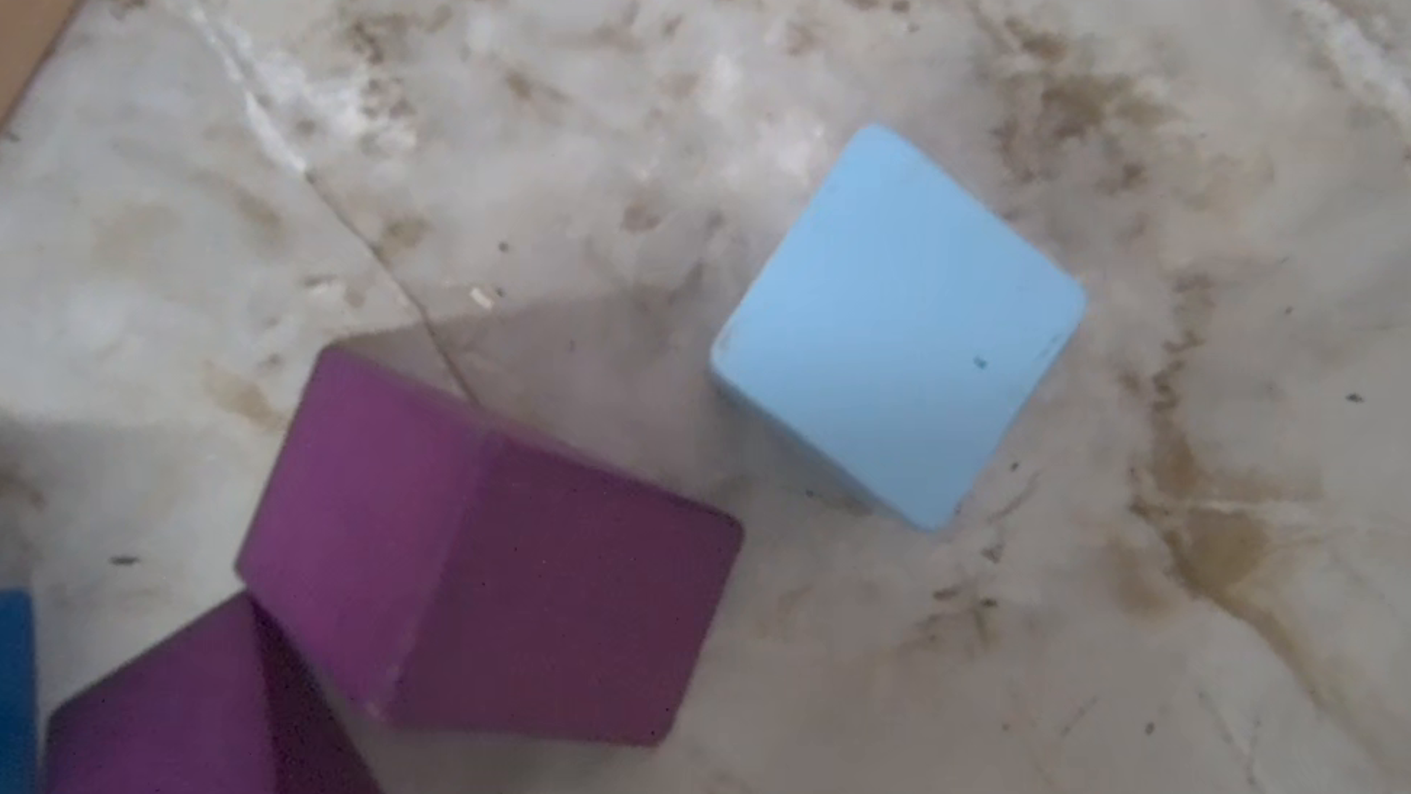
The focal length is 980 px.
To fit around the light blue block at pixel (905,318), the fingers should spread 29 mm.
